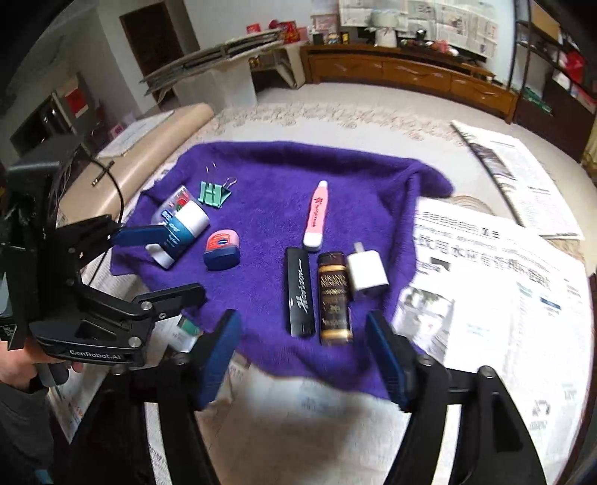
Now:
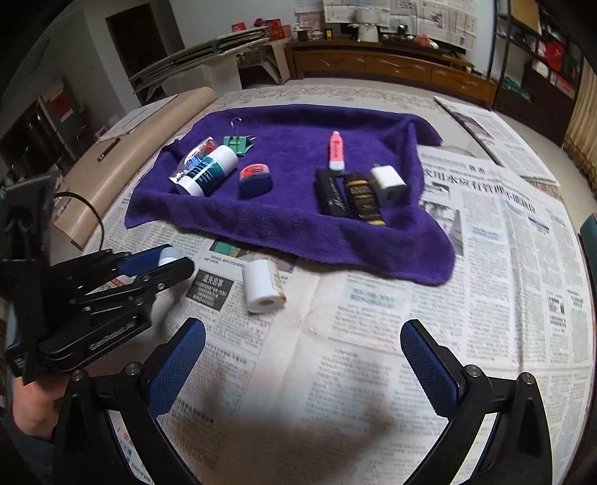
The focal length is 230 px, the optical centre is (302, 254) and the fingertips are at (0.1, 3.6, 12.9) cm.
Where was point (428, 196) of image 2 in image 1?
[421, 280]
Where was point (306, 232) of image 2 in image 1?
[256, 346]
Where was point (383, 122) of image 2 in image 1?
[382, 170]
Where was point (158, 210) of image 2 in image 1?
[134, 269]
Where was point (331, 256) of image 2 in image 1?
[282, 371]
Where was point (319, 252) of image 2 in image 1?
[270, 366]
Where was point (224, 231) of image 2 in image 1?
[186, 314]
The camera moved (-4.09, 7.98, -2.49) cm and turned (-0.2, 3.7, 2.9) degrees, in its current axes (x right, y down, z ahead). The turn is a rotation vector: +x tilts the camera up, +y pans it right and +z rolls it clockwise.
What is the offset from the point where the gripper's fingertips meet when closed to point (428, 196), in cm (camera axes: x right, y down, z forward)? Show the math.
Same point in image 1: (421, 280)
Lens distortion: too large to triangulate
Depth by eye: about 21.3 cm
Right of the camera: about 13.4 cm
Down from the camera: about -6.3 cm
From the fingertips = (right, down, depth) - fingertips = (13.4, -6.3, 21.3) - (0.1, 3.6, 12.9) = (13.3, -9.9, 8.4) cm
Between the fingers? no
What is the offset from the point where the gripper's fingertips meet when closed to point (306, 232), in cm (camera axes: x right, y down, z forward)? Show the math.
Same point in image 1: (256, 346)
Lens distortion: small
Corrected for the turn = (256, 346) rotated by (0.2, -3.7, -2.9) degrees = (245, 349)
Disparity in y = 349 - 232 = 117 px
Pixels from centre = 349 - 254 = 95 px
Depth = (focal length * move down - pixels from centre * move ahead) / disparity = (230 * 7.98 - 95 * (-2.49)) / 117 = (1835.4 - (-236.55)) / 117 = 2071.95 / 117 = 17.7 cm
Right of the camera = (x - centre x) * depth / focal length = (306 - 302) * 17.7 / 230 = 0.3 cm
Down from the camera = (y - centre y) * depth / focal length = (232 - 254) * 17.7 / 230 = -1.7 cm
From the fingertips = (right, down, depth) - fingertips = (0.3, -1.7, 17.7) - (0.1, 3.6, 12.9) = (0.2, -5.3, 4.8) cm
Between the fingers? no
